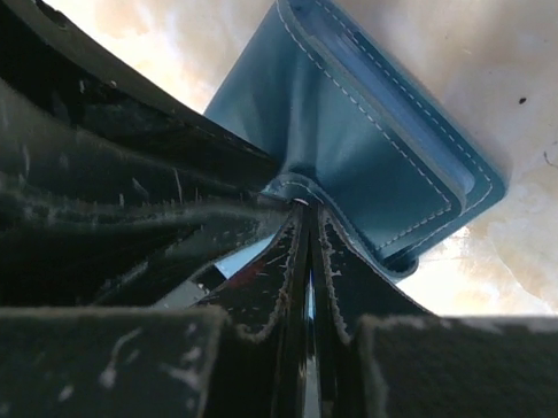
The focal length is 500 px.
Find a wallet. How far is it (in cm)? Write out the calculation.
Location: (319, 99)
Edge pixels: (292, 197), (409, 76)
Apparent span = sqrt((409 - 292)^2 + (197 - 76)^2) = 168 px
Physical span ≈ 4.9 cm
Distance = focal length * physical span / apparent span = 500 * 4.9 / 168 = 14.6 cm
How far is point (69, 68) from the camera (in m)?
0.09
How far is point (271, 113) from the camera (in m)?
0.14
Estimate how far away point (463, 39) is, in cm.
12.1
